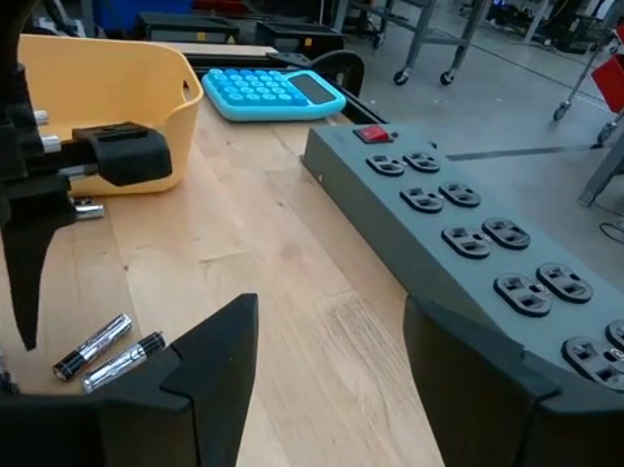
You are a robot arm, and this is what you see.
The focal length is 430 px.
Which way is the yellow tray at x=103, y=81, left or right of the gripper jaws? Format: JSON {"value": "left"}
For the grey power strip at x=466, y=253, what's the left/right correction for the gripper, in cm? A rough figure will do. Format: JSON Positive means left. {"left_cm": -10}
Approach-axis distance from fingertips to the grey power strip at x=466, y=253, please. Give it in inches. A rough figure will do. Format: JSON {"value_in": 6}
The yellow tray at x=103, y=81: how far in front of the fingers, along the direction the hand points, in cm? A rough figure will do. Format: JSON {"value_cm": 30}
